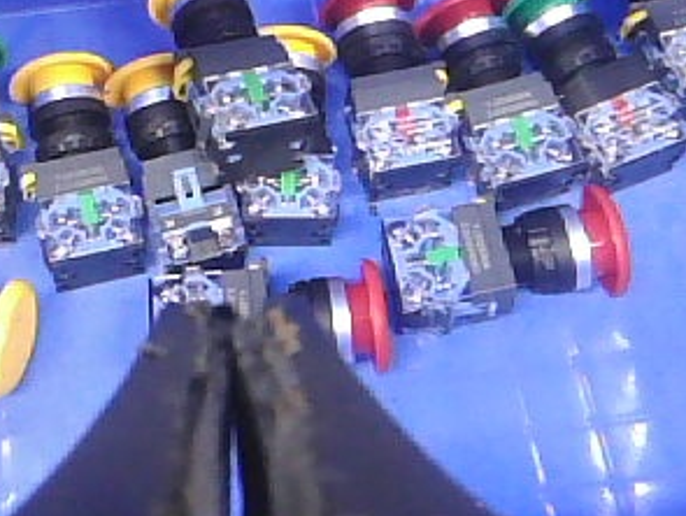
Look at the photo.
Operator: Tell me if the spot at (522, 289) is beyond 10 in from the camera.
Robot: yes
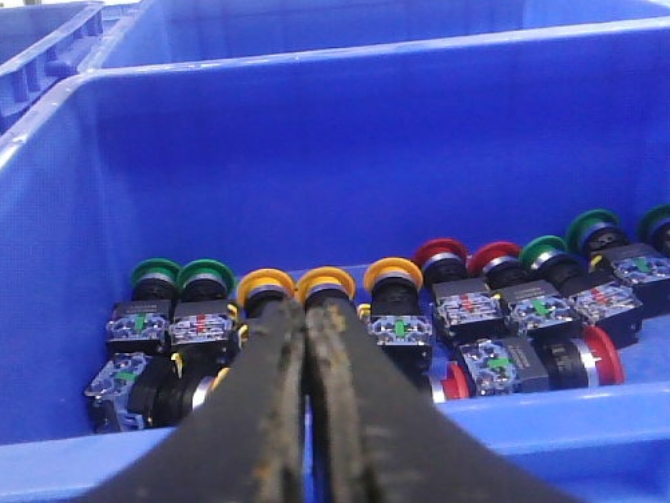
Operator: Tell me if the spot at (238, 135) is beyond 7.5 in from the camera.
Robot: yes
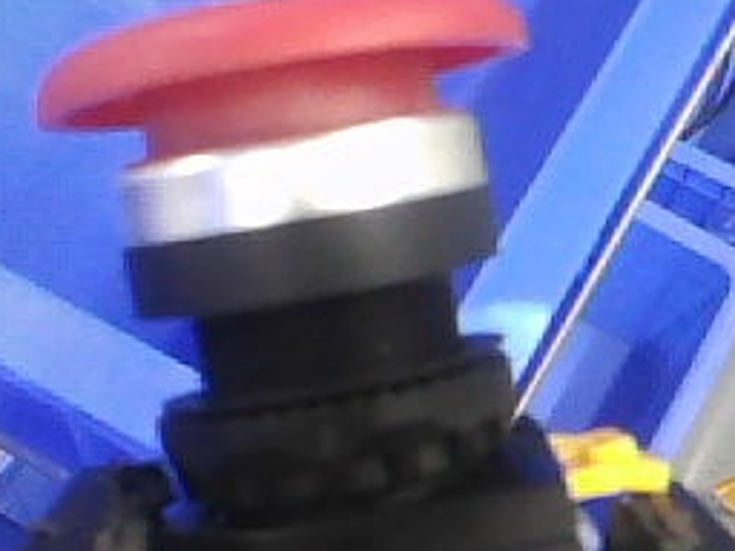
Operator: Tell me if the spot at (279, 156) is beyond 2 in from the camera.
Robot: yes
